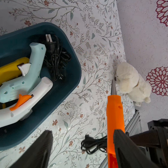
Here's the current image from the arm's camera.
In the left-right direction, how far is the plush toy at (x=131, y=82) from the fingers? It comes to 21.3 cm to the right.
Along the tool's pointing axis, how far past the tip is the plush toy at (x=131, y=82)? 33.8 cm.
